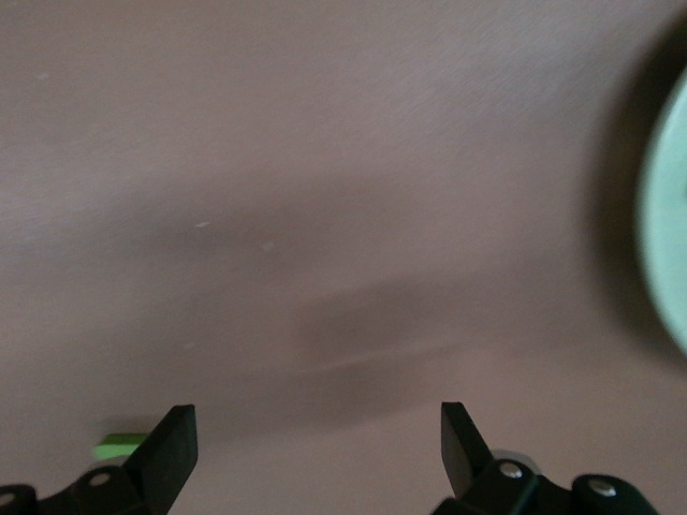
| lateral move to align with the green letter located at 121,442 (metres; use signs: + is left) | +0.10 |
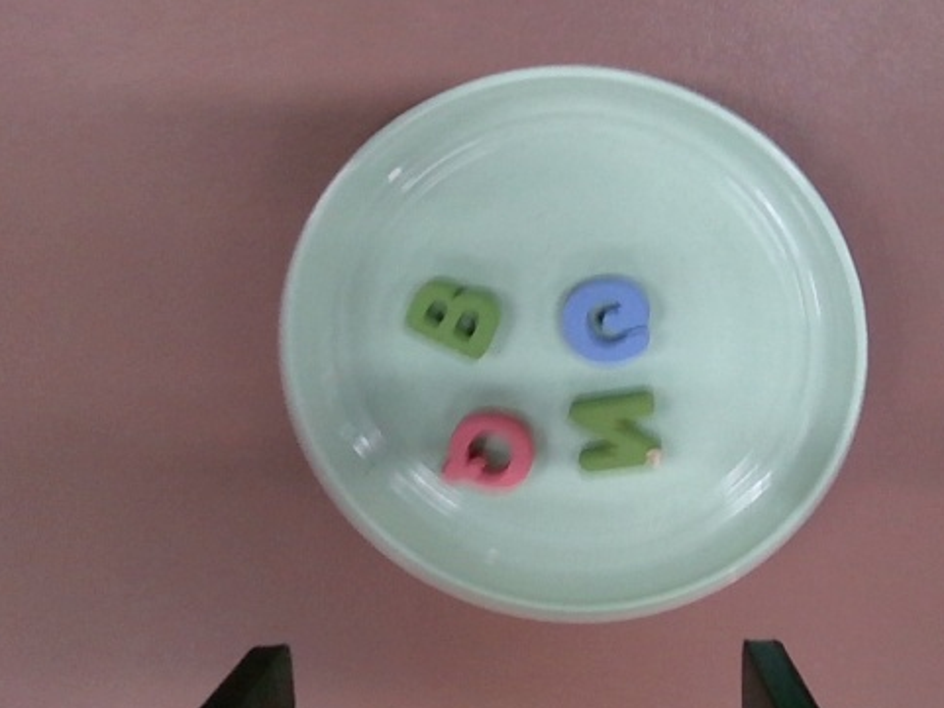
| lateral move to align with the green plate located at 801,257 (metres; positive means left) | -0.09 |
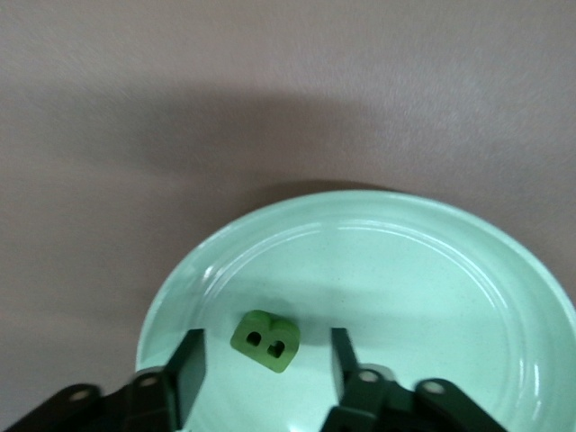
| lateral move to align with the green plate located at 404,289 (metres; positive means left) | -0.06 |
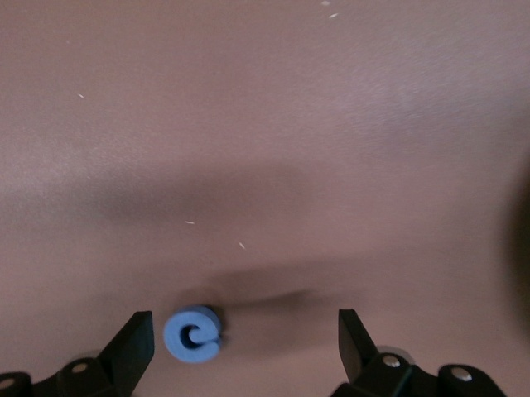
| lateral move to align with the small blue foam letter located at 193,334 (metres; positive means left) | +0.03 |
